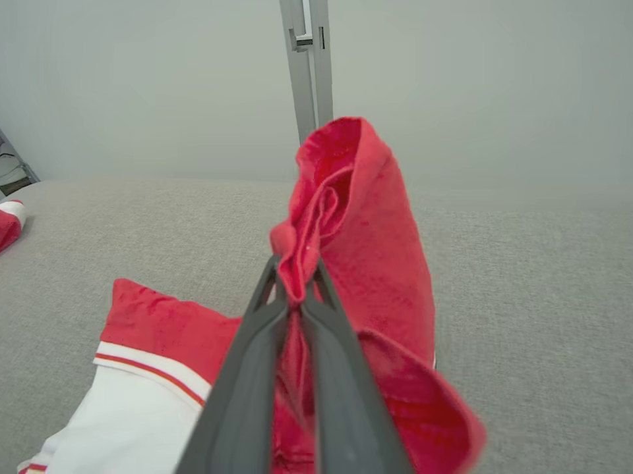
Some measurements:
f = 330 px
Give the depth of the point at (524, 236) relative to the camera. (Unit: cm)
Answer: The point at (524, 236) sits about 33.7 centimeters away.
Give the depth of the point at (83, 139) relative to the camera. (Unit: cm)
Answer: The point at (83, 139) sits about 86.2 centimeters away.
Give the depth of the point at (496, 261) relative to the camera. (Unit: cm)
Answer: The point at (496, 261) sits about 31.2 centimeters away.
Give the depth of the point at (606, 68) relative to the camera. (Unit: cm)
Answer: The point at (606, 68) sits about 51.5 centimeters away.
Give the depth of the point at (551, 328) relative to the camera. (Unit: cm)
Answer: The point at (551, 328) sits about 26.1 centimeters away.
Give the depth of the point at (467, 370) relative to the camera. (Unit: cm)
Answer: The point at (467, 370) sits about 24.0 centimeters away.
